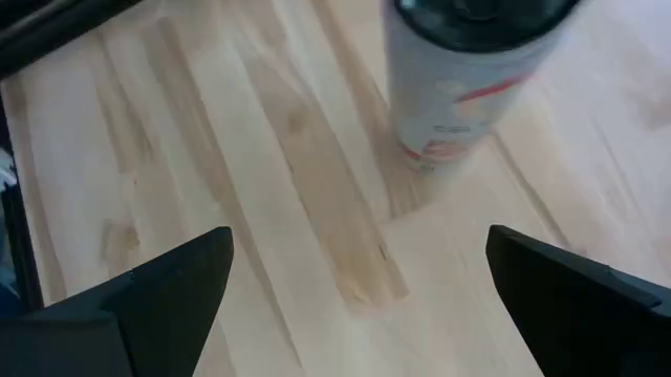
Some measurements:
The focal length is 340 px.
From the fingertips, the distance to the can comes to 2.6 inches.
